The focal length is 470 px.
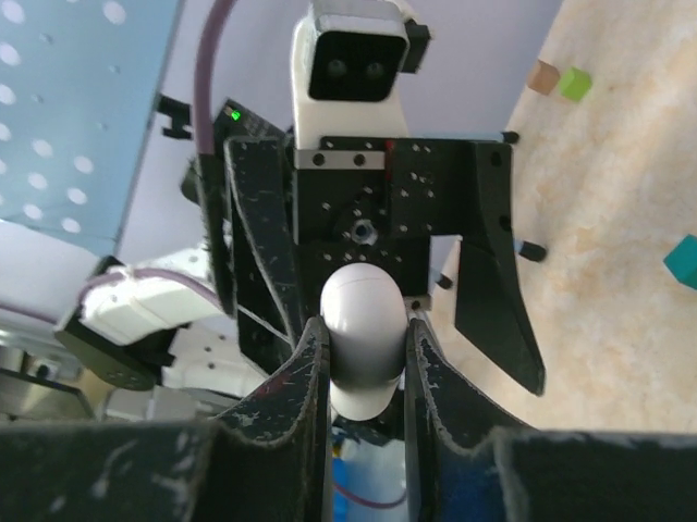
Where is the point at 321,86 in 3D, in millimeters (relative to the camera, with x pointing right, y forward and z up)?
(-12, 221, 81)

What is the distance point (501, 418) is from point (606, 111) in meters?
0.499

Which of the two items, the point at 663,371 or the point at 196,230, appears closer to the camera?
the point at 663,371

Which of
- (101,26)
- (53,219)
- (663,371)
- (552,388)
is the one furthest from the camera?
(53,219)

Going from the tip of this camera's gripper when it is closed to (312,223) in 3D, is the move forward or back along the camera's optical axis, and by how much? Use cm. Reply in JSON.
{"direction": "forward", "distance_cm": 8.9}

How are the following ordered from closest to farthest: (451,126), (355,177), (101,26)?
(355,177) < (101,26) < (451,126)

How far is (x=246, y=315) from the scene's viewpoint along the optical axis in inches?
8.76

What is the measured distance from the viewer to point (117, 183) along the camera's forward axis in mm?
560

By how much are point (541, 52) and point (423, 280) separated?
57.2 cm

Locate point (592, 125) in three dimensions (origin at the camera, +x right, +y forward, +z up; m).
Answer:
(0.262, 0.483, 0.146)

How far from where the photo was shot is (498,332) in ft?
0.692

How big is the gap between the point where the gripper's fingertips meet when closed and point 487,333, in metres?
0.093

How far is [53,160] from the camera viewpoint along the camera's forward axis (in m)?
0.557

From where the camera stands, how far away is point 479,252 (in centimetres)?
22.4

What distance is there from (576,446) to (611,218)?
44.0 cm

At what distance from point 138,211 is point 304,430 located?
77.8 centimetres

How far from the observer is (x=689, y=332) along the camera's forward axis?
29.4cm

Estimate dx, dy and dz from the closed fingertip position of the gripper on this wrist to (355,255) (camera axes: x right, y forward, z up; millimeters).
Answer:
(-5, 89, 24)

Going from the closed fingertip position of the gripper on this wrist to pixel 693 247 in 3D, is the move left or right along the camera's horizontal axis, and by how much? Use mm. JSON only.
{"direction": "right", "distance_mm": 213}

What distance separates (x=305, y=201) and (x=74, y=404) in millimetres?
782

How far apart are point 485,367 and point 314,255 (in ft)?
1.262

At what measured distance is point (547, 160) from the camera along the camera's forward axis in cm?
55.8

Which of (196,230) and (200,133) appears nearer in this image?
(200,133)

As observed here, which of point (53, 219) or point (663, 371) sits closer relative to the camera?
point (663, 371)

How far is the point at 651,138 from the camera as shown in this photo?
387 millimetres

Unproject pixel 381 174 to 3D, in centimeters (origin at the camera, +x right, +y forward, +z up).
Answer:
(1.7, 24.1, 4.4)

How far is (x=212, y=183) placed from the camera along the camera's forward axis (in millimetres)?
281
